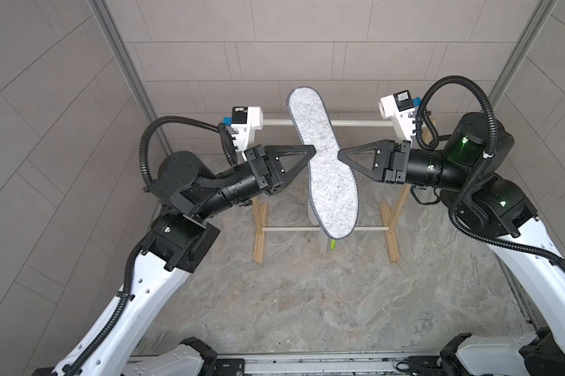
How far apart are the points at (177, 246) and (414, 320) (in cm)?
69.0
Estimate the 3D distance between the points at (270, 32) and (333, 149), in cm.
57.3
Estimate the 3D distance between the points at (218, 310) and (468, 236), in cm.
68.5
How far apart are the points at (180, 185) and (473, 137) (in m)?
0.376
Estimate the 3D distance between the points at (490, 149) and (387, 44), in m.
0.656
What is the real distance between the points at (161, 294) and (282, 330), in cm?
48.8
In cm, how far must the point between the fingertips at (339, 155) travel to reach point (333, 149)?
1.6
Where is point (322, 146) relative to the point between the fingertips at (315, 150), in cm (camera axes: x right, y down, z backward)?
1.2, -0.6, -0.8
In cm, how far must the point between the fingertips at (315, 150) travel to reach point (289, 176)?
6.2
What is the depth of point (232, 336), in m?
0.799
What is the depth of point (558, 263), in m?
0.391
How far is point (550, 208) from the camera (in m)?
0.836
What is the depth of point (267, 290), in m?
0.882
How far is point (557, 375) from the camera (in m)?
0.423
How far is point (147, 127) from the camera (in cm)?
39.9
